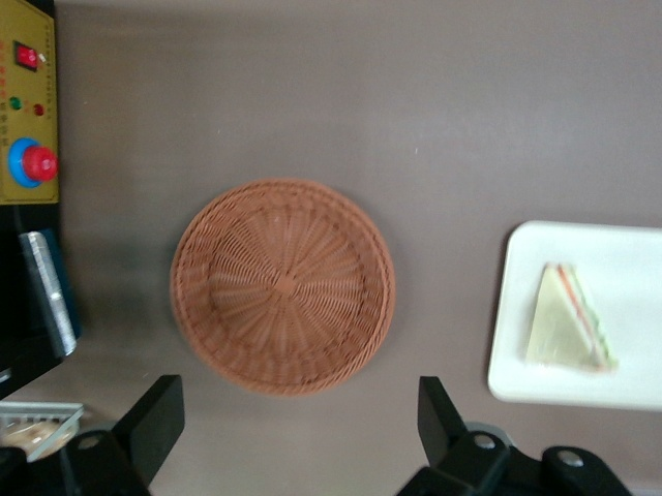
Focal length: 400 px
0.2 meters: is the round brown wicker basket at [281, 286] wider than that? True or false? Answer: True
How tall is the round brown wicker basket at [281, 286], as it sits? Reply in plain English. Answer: It stands 0.060 meters high.
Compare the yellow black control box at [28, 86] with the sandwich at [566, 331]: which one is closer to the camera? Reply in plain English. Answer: The yellow black control box is closer.
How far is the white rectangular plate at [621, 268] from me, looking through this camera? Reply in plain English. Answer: 0.566 meters.
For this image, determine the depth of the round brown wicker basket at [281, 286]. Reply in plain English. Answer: Roughly 0.566 meters.
